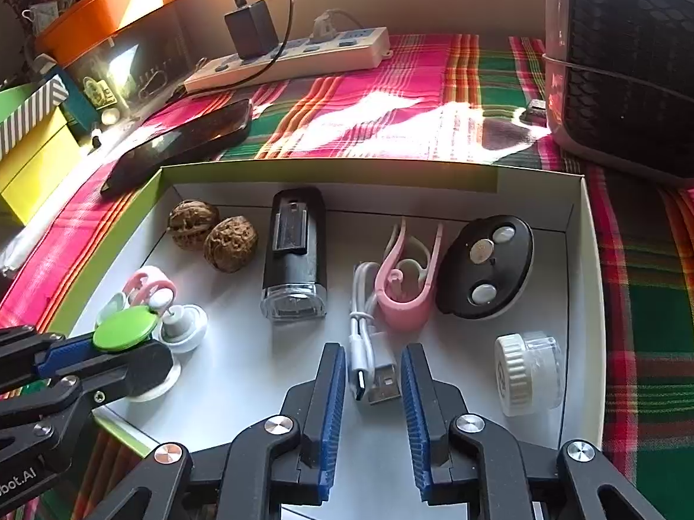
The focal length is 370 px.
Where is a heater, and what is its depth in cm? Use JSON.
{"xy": [642, 62], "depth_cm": 11.9}
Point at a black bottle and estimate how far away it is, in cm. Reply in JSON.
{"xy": [294, 251], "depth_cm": 15.1}
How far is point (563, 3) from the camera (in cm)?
12.7
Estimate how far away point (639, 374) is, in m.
0.110
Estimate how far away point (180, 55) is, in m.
0.490
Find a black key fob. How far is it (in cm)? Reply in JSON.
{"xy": [485, 266], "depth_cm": 13.1}
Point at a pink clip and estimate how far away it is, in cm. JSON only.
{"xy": [408, 281], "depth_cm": 14.4}
